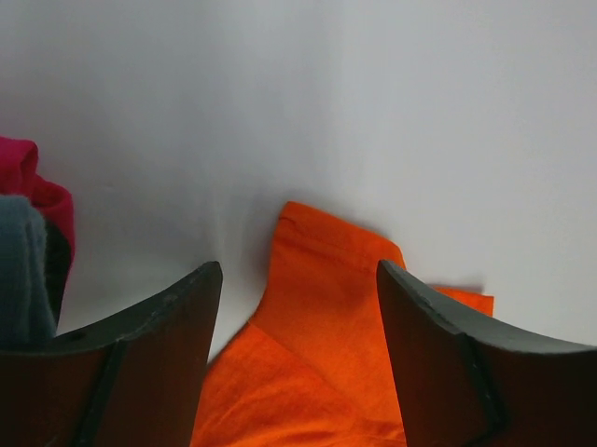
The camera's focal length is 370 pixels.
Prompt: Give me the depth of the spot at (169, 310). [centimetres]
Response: About 9.3 centimetres.

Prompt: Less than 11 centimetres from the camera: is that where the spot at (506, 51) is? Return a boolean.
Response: false

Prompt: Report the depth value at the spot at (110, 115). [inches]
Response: It's 5.0 inches away.

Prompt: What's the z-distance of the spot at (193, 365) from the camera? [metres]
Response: Its depth is about 0.111 metres.

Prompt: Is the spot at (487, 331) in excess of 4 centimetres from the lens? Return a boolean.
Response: true

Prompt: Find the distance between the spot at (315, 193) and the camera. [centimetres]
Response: Somewhere near 16.4 centimetres.

